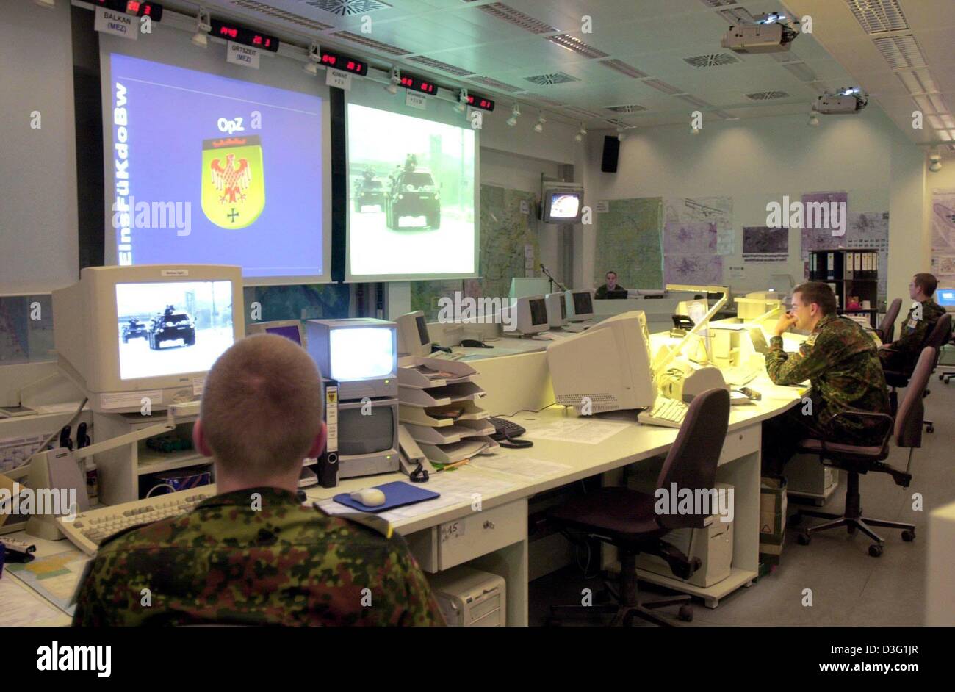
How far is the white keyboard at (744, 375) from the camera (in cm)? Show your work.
Opposite edges: (722, 373), (762, 371)
Physical size ≈ 22.9 cm
Apparent size = √((762 − 722)² + (373 − 371)²) = 40 px
Focal length ≈ 780 px
Depth = focal length × physical size ÷ apparent size = 780 × 22.9 ÷ 40 = 446.6 cm
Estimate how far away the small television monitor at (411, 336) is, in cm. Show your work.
Opposite edges: (413, 311), (413, 355)
Physical size ≈ 30.5 cm
Apparent size = 355 − 311 = 44 px
Depth = focal length × physical size ÷ apparent size = 780 × 30.5 ÷ 44 = 540.7 cm
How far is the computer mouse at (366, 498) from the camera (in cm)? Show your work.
Opposite edges: (351, 497), (385, 497)
Physical size ≈ 10.0 cm
Apparent size = 385 − 351 = 34 px
Depth = focal length × physical size ÷ apparent size = 780 × 10.0 ÷ 34 = 229.4 cm
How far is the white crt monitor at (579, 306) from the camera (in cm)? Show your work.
Opposite edges: (579, 290), (579, 322)
Physical size ≈ 30.7 cm
Apparent size = 322 − 290 = 32 px
Depth = focal length × physical size ÷ apparent size = 780 × 30.7 ÷ 32 = 748.3 cm
